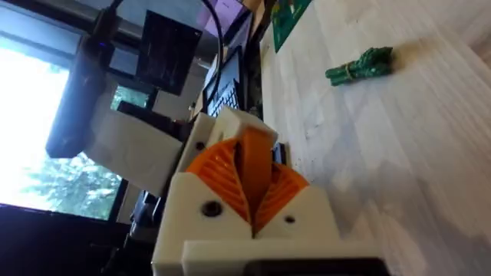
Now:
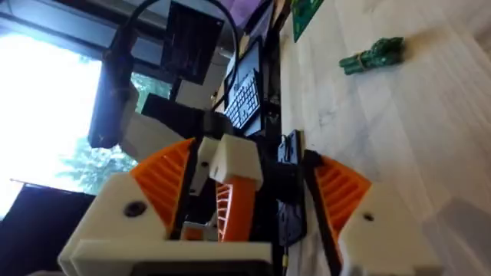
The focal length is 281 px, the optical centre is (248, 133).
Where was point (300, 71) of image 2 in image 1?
[282, 82]
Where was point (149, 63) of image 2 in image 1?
[124, 73]
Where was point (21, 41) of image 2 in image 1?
out of view
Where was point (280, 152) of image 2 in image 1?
hidden
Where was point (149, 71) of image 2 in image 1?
[123, 81]
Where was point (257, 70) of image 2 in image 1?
[237, 81]
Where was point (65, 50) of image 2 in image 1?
[32, 60]
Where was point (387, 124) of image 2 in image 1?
[380, 138]
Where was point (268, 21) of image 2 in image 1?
[246, 33]
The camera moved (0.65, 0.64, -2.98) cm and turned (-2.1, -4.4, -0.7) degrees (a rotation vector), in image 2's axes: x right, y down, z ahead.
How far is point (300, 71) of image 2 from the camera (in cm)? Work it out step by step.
In image 1: (282, 82)
Lens distortion: small
Corrected for the turn = (282, 82) rotated by (2.1, 4.4, 0.7) degrees = (305, 71)
Disparity in x = 305 - 300 = 5 px, too small to triangulate
Depth ≈ 61.3 cm
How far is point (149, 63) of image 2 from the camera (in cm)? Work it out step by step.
In image 1: (124, 73)
Lens distortion: small
Corrected for the turn = (124, 73) rotated by (2.1, 4.4, 0.7) degrees = (149, 63)
Disparity in x = 149 - 149 = 0 px, too small to triangulate
Depth ≈ 325.0 cm
